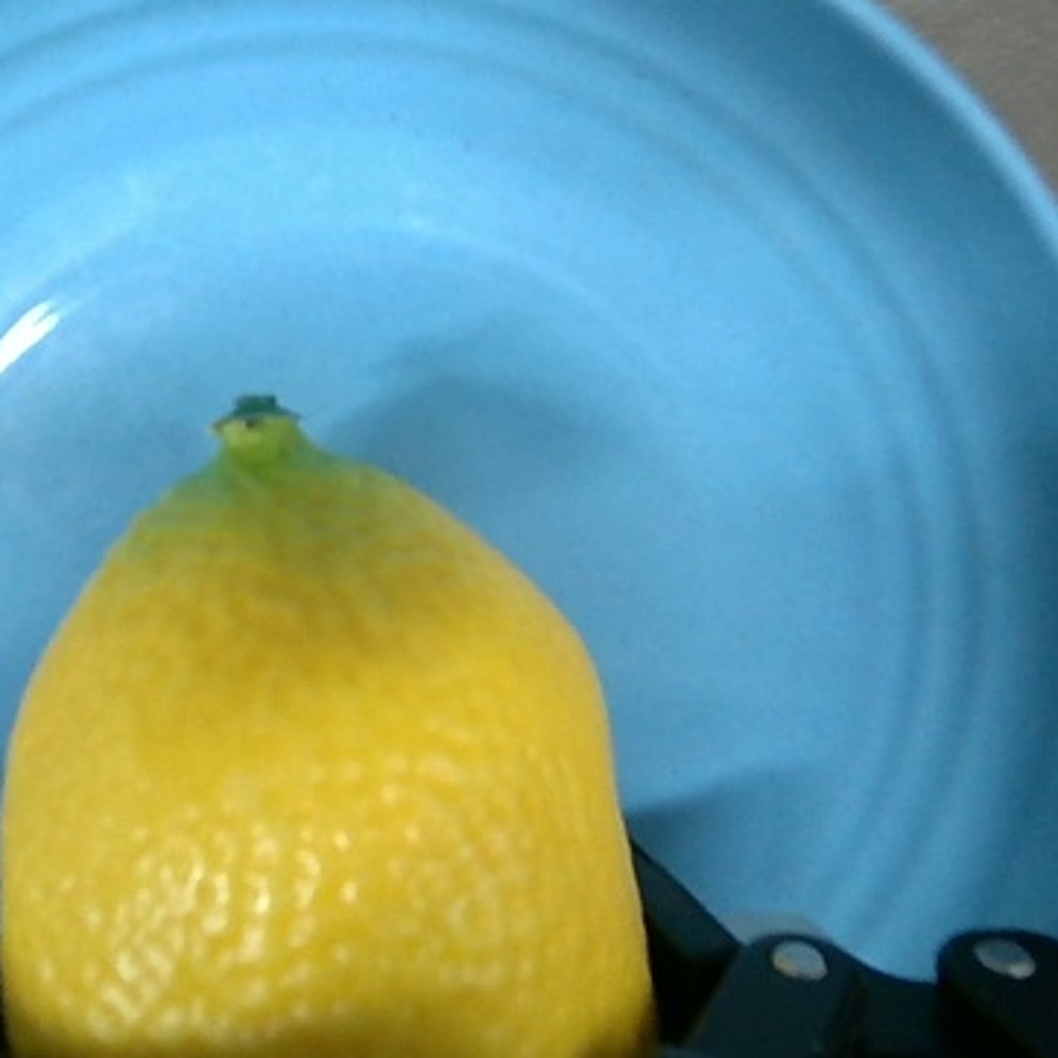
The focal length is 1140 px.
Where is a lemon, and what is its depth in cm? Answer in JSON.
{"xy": [314, 846], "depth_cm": 8.5}
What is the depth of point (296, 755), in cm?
8.8
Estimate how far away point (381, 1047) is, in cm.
8.3
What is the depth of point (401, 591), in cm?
10.0
